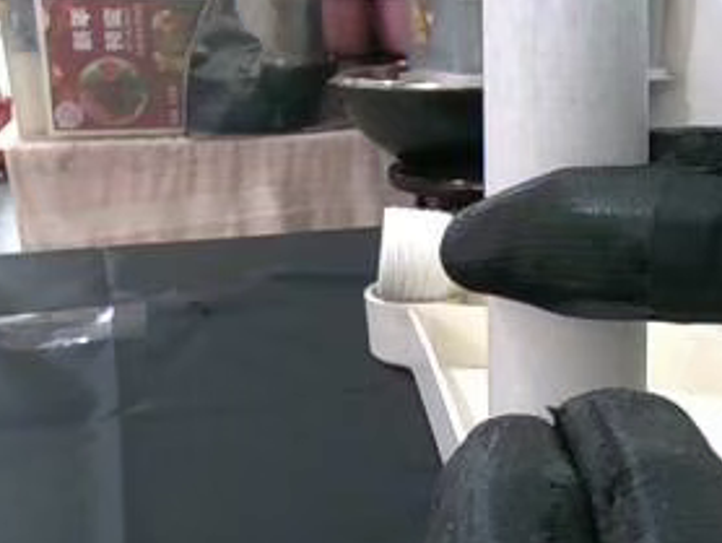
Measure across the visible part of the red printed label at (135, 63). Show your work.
Actual size ≈ 15.5 cm
Opposite edges: (45, 63), (185, 63)
Size in pixels = 185 − 45 = 140 px
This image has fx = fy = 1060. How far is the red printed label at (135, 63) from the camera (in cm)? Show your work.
Distance = focal length × actual size ÷ size in pixels = 1060 × 15.5 ÷ 140 = 117.4 cm
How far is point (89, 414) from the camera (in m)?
0.48
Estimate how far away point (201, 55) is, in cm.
124.9
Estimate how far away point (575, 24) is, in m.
0.20
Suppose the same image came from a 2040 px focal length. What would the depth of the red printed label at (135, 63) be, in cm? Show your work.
Distance = focal length × actual size ÷ size in pixels = 2040 × 15.5 ÷ 140 = 225.9 cm
